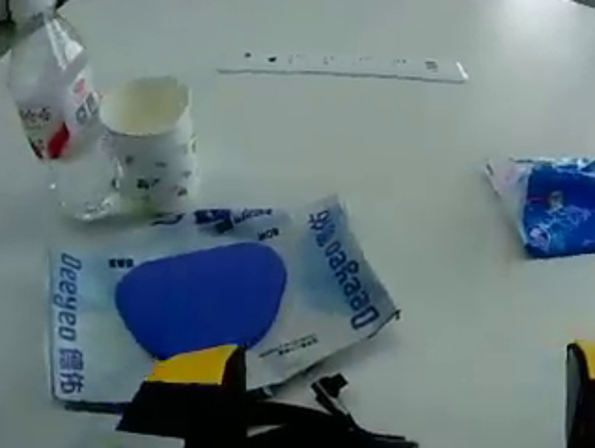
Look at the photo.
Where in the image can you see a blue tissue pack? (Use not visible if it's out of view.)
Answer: [571, 204]
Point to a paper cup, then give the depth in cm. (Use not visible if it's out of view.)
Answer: [150, 144], 22.8 cm
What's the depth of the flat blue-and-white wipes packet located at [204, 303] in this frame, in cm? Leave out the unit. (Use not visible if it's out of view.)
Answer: 22.8
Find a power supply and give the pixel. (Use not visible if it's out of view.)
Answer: not visible
